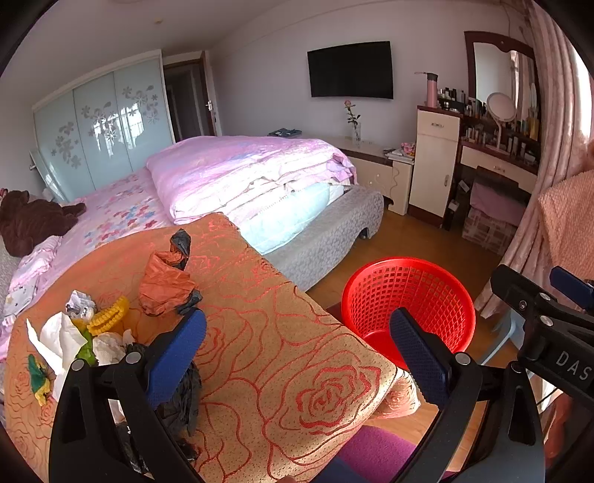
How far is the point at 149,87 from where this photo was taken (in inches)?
88.89

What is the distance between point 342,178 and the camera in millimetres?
1115

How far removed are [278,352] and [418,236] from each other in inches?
53.78

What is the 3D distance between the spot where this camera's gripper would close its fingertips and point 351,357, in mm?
103

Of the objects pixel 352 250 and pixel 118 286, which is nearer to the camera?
pixel 118 286

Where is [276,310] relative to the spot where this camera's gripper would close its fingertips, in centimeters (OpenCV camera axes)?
(-2.3, 3.3, 11.4)

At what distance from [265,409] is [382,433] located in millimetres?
222

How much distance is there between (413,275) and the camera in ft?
1.19

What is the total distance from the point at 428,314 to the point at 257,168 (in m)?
0.72

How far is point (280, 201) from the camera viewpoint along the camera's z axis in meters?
0.87

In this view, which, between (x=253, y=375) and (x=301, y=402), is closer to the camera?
(x=301, y=402)

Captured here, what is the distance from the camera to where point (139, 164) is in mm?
2734

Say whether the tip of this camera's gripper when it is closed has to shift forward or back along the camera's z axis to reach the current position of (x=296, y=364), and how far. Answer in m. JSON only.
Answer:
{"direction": "forward", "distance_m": 0.060}

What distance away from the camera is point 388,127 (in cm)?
164.3

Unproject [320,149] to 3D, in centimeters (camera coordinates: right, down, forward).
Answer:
(10.9, -44.3, 97.0)

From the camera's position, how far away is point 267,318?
0.24m

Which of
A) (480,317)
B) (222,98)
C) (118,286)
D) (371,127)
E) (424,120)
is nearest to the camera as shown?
(118,286)

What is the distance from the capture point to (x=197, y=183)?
70.6cm

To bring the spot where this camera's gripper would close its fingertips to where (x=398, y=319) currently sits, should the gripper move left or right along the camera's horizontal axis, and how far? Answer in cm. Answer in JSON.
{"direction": "right", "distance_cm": 4.8}

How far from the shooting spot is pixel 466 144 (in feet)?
3.07

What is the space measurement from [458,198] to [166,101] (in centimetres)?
386.7

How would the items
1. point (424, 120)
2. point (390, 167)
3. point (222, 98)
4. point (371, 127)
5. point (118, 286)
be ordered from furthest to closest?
point (222, 98) > point (371, 127) > point (390, 167) > point (424, 120) > point (118, 286)

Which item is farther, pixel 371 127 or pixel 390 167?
pixel 371 127

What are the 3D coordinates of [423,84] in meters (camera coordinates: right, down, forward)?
(0.951, -1.225, 1.200)

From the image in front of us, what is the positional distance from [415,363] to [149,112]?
12.773ft

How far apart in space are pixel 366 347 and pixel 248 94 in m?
3.51

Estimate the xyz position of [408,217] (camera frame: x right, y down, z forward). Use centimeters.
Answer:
(80.1, -22.0, 150.5)
